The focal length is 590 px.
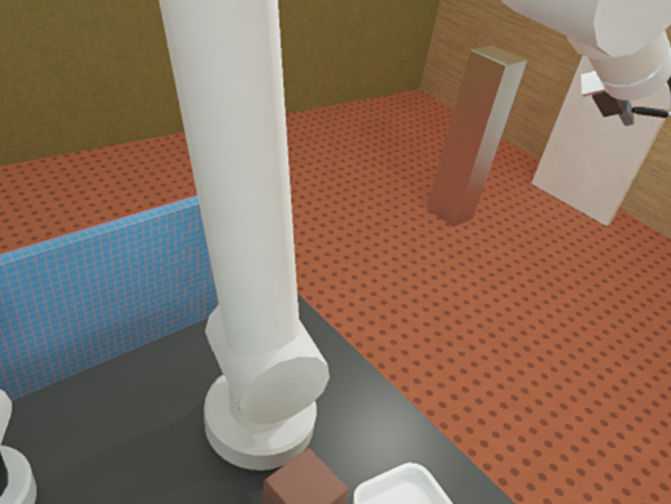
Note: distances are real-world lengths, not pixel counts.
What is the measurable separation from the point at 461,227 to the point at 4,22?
197.2 cm

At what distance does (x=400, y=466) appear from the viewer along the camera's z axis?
62.6 cm

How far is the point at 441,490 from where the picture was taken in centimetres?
61.2

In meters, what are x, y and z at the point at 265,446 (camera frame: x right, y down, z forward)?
(-0.072, 0.200, 0.600)

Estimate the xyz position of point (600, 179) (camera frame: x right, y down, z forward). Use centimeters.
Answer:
(113.9, -30.9, 264.9)

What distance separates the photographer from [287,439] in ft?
2.000

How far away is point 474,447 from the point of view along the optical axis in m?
1.671

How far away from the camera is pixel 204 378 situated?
69.9cm

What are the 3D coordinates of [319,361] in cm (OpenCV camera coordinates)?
(-1.5, 10.4, 55.4)

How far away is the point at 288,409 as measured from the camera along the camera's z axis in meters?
0.579

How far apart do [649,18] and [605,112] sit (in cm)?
20.7

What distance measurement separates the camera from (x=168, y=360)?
0.712m

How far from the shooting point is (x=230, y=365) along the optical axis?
1.811 feet

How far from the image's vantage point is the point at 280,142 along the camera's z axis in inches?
16.26
